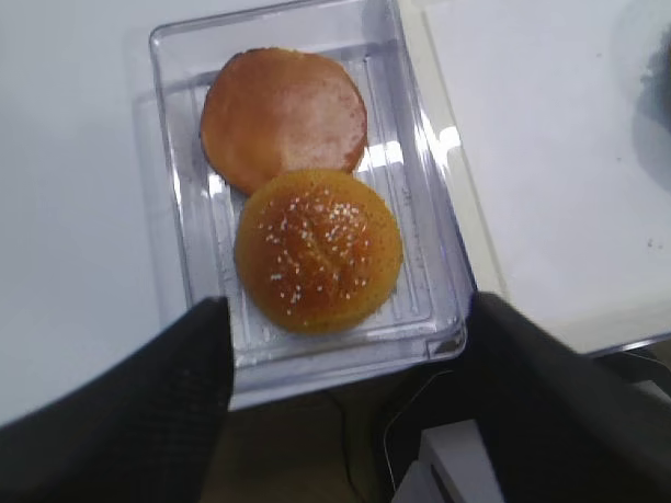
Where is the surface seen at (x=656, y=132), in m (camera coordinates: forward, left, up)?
(0.309, -0.186, 0.069)

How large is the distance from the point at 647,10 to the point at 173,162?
0.298m

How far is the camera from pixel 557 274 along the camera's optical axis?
0.307 meters

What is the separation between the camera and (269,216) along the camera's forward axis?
27.9cm

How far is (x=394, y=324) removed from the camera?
1.023ft

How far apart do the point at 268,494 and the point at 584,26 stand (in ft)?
3.242

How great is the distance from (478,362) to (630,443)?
4.9cm

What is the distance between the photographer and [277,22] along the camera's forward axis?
13.05 inches

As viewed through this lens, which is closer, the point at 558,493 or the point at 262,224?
the point at 558,493

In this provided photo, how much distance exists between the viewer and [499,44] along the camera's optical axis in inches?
12.54

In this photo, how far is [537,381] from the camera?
82 mm

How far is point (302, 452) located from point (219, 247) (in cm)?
82.9

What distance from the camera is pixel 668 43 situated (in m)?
0.311

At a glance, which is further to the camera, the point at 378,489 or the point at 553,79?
the point at 378,489

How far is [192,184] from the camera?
0.326 m

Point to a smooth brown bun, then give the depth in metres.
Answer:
(282, 118), 0.303 metres

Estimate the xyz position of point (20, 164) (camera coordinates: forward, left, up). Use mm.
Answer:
(335, 194, 54)

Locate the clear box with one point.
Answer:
(429, 310)

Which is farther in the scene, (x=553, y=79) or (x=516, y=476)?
(x=553, y=79)
